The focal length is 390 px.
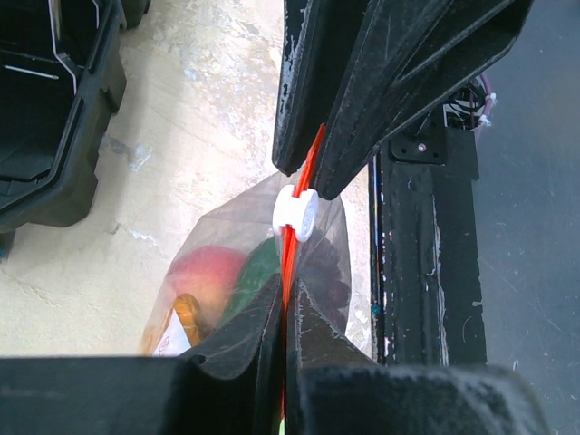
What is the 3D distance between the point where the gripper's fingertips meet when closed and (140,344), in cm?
25.9

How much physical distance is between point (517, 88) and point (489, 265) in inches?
9.94

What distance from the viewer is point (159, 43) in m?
0.443

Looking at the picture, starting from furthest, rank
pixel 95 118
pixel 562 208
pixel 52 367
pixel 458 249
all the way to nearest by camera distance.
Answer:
1. pixel 562 208
2. pixel 458 249
3. pixel 95 118
4. pixel 52 367

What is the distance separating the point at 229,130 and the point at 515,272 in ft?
1.167

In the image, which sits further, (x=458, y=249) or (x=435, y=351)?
(x=458, y=249)

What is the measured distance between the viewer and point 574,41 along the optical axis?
0.547m

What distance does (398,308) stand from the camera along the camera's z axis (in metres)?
0.398

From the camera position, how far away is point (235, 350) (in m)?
0.079

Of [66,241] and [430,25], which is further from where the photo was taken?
[66,241]

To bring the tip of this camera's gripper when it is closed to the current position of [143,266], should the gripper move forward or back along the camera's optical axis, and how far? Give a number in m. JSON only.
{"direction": "forward", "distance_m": 0.224}

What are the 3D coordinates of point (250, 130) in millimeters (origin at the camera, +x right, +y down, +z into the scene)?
(-43, -95, 432)

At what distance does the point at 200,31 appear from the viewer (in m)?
0.456

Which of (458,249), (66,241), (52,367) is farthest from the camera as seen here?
(458,249)

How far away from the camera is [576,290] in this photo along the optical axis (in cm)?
43.4

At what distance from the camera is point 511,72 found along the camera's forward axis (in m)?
0.510

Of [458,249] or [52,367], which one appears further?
[458,249]

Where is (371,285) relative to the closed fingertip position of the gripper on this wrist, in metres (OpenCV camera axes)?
(0.085, 0.047, 0.258)

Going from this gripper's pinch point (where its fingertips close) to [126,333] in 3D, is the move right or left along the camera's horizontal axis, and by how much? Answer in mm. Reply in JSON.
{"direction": "left", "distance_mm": 146}

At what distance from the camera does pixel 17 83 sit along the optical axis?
0.399m

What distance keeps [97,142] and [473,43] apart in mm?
364

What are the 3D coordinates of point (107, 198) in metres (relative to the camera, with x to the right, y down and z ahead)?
(-0.176, -0.018, 0.385)

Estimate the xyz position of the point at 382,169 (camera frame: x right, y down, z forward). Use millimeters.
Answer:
(106, -55, 440)

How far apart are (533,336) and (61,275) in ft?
1.572

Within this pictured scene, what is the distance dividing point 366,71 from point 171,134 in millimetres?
357

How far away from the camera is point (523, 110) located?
495 mm
